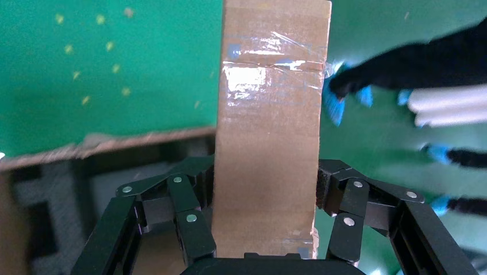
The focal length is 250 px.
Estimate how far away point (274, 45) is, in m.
0.118
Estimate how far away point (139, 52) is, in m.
0.557
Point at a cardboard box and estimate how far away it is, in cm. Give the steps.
Location: (274, 28)
Opposite edges: (217, 125), (319, 131)
Apparent size = sqrt((319 - 217)^2 + (131 - 125)^2) = 102 px
Actual size: about 4.9 cm
Distance = focal length * actual size / apparent size = 250 * 4.9 / 102 = 12.0 cm
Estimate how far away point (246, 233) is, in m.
0.124
